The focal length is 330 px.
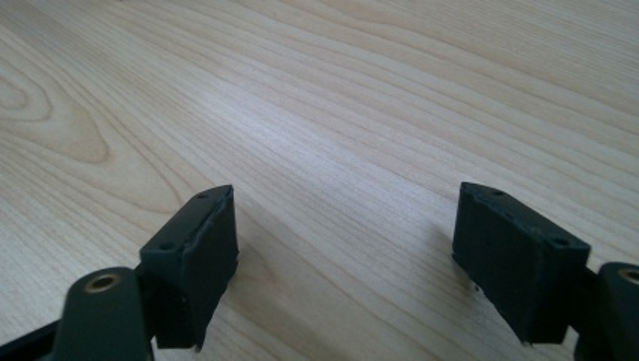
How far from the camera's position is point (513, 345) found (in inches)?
3.64

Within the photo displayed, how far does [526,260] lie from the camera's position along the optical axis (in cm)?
6.3

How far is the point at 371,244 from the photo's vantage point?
0.351 feet

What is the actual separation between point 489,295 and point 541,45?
133 mm

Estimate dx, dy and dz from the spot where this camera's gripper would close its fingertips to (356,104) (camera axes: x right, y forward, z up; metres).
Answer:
(0.006, 0.022, 0.038)

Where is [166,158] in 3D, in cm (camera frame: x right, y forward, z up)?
(-5.7, 12.3, 0.8)

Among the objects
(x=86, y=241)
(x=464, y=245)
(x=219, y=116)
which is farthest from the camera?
(x=219, y=116)

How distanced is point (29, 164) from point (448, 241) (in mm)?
154

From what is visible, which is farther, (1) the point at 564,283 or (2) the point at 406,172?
(2) the point at 406,172

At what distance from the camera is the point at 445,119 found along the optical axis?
0.130 meters

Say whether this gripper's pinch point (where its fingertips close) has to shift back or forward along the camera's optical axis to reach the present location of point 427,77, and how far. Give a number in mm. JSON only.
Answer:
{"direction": "forward", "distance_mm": 29}

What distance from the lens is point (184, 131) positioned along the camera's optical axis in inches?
5.05

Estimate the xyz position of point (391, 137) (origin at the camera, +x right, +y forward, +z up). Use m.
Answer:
(0.028, 0.126, 0.016)

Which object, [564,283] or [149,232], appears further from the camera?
[149,232]

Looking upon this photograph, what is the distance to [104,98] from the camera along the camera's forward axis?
0.137 m

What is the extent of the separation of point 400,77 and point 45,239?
0.145m

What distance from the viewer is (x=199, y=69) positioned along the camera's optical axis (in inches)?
5.68

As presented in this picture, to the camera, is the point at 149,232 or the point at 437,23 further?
the point at 437,23

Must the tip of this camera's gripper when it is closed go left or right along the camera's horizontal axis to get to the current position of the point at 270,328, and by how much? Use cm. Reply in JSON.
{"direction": "left", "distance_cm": 2.3}

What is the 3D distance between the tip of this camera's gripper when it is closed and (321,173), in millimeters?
14

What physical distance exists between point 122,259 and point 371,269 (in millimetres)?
80

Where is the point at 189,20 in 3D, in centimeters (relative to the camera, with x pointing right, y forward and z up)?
(-6.4, 16.1, 7.9)

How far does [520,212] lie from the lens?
0.227 ft

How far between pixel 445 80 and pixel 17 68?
19.0cm

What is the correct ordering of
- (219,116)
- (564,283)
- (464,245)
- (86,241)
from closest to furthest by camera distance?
(564,283), (464,245), (86,241), (219,116)

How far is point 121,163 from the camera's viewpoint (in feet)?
0.401

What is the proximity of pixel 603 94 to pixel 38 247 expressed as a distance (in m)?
0.221
